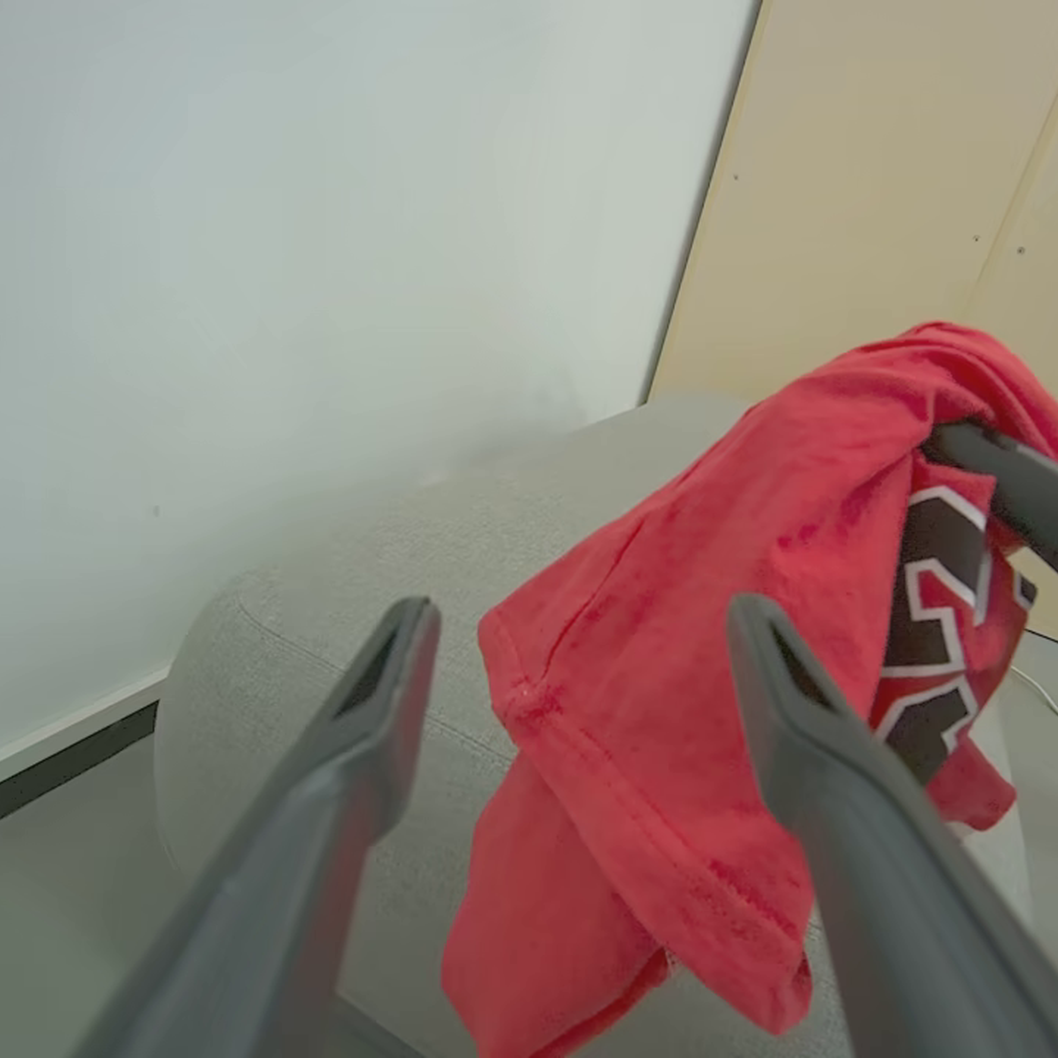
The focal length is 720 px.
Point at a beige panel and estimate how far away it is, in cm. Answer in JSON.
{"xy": [947, 178], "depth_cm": 135.4}
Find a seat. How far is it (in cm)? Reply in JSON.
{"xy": [284, 678], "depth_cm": 42.7}
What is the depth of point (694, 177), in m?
1.53
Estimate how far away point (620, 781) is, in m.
0.16
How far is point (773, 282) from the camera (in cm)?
154.7
